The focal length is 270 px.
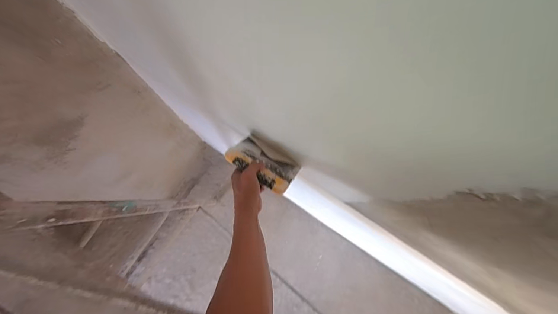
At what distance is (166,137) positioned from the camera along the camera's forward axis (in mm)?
1352

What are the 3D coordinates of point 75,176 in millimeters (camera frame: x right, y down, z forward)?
(-712, 67, 935)

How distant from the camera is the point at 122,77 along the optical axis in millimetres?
844

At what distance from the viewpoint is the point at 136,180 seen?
4.392 feet

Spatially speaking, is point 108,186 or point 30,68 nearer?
point 30,68

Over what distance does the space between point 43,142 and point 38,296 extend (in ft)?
1.383

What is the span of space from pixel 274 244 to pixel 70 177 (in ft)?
4.362

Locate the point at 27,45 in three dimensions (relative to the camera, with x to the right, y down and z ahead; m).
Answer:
(-0.532, -0.236, 0.564)

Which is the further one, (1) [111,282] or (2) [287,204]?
(2) [287,204]

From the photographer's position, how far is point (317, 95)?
586 millimetres

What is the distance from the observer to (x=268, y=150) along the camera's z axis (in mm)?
628

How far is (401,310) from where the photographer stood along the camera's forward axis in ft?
6.206

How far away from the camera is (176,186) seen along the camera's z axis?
1.928 metres

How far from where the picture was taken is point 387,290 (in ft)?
6.166

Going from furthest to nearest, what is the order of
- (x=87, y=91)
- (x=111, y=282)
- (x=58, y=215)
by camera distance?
(x=87, y=91), (x=111, y=282), (x=58, y=215)

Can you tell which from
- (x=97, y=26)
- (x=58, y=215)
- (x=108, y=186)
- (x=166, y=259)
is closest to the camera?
(x=58, y=215)

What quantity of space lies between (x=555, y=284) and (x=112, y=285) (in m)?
0.739

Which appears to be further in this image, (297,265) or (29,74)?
(297,265)

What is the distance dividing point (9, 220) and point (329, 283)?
188.2cm

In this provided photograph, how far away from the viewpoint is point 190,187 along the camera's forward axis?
204.8cm

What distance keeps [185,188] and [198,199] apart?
245 mm

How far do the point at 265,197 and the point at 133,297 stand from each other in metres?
1.450

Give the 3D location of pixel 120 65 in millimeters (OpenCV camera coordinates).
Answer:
(-481, -277, 809)
